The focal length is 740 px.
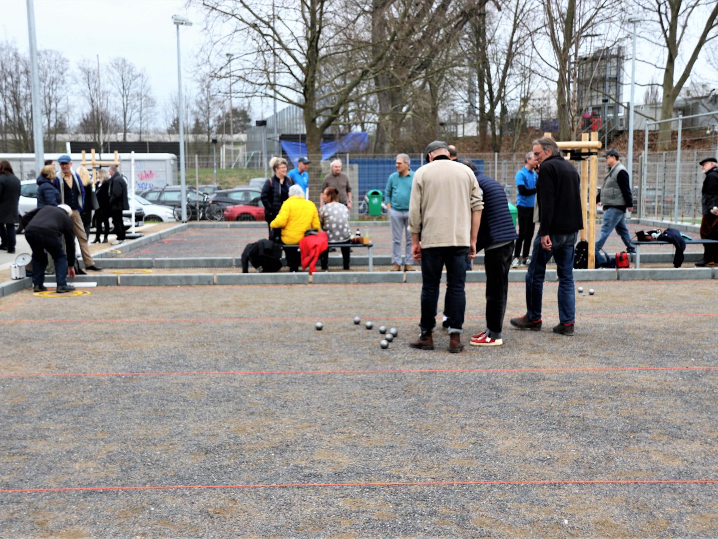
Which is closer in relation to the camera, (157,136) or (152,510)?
(152,510)

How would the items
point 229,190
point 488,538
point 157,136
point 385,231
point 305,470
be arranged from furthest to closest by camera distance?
point 157,136 > point 229,190 > point 385,231 > point 305,470 > point 488,538

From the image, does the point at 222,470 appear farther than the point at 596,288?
No

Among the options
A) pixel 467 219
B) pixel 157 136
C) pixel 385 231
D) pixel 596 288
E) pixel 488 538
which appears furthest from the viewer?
pixel 157 136

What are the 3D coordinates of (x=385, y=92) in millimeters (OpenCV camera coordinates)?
(1139, -7517, 31405)

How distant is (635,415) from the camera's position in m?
5.07

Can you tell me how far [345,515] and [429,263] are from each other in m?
3.64

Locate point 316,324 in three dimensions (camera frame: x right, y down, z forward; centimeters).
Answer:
(-48, 61, 826)

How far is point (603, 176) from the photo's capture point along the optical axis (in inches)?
1214

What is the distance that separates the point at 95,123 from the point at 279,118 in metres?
13.8

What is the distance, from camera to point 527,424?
4.91 m

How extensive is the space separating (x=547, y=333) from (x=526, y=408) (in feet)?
8.81

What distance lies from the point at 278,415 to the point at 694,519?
9.03 ft

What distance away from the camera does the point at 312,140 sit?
27.0m

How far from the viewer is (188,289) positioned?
11.4m

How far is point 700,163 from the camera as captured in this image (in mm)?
12563

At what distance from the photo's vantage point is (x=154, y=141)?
58.6 meters

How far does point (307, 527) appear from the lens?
352 cm

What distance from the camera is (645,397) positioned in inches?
216

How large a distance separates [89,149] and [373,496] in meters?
50.9

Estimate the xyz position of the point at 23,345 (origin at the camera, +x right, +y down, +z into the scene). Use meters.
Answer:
(-3.36, 0.76, 7.48)

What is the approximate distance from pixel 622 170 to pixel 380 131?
2494 centimetres
